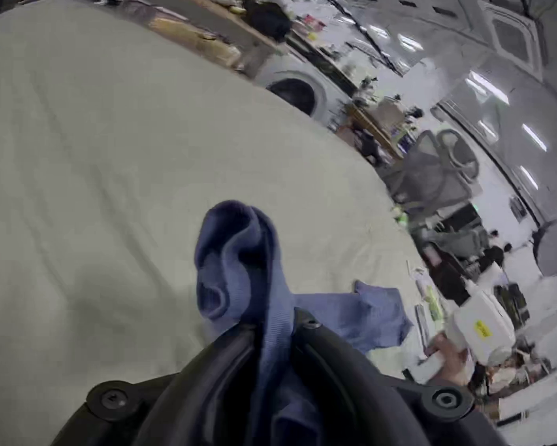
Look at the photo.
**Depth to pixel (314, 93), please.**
~122.8 cm.

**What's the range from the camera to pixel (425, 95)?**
~484.5 cm.

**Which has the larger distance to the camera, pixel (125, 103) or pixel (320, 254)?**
Pixel (320, 254).

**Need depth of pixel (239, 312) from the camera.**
~9.8 cm.

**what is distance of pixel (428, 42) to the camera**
~413.1 cm.

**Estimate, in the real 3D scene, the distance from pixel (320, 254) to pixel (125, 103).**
~50.3 cm.

